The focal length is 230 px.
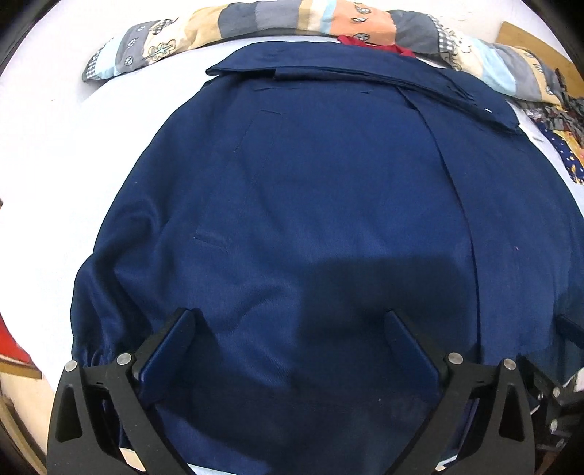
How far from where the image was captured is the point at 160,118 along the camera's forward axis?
203mm

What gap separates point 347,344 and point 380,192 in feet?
0.28

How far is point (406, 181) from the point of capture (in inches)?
4.93

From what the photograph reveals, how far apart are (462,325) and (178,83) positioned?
17.94 inches

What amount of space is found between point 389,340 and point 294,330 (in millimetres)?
45

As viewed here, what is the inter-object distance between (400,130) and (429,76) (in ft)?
0.66

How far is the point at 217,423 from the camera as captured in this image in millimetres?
79

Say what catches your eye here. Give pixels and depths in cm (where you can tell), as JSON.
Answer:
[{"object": "wooden board", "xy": [529, 40]}, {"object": "white bed", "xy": [73, 175]}, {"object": "red cloth", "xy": [369, 45]}, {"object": "large navy jacket", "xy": [328, 204], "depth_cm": 12.1}, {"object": "patchwork quilt", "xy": [292, 26]}]

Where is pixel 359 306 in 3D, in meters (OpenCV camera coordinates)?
(0.033, 0.030, 0.102)

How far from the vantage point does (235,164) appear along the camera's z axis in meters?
0.14

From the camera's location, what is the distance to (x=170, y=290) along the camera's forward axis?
104mm

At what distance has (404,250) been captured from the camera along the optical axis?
107 millimetres

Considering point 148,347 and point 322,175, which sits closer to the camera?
point 148,347

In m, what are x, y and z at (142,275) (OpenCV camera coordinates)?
(-0.079, 0.016, 0.101)

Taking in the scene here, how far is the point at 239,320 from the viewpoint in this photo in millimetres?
101

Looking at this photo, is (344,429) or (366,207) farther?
(366,207)

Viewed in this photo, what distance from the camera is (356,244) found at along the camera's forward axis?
0.11 metres

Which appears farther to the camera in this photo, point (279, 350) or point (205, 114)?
point (205, 114)
